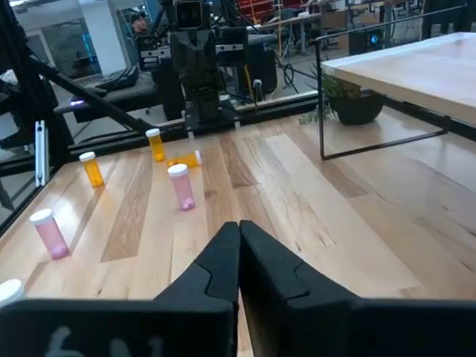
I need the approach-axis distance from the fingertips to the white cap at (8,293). ~12.3cm.
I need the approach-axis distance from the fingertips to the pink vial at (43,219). ~24.3cm.
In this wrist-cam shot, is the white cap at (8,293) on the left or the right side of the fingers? Left.
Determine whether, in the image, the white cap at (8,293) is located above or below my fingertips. Below.
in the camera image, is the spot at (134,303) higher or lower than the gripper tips Lower.
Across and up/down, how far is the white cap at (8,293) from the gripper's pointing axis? Left 18.0cm / down 12.9cm.
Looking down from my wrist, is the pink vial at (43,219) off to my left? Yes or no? Yes.
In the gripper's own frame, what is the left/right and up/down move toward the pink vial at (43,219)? Left 20.7cm / down 12.1cm.
